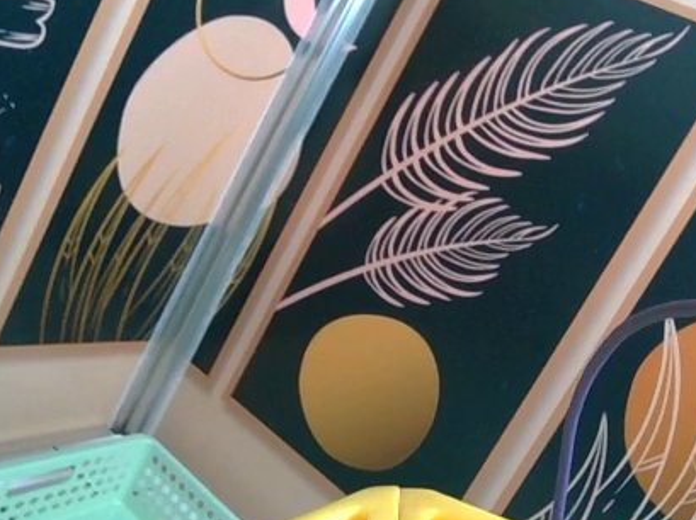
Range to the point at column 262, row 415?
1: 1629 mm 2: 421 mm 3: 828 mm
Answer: 3
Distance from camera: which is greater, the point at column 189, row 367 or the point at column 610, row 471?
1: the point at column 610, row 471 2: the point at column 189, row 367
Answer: 2
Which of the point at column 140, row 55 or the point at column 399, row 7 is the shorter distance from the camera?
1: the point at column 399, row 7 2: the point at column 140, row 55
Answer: 2
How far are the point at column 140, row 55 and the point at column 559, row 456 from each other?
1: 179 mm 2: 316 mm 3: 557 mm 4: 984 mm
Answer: 3
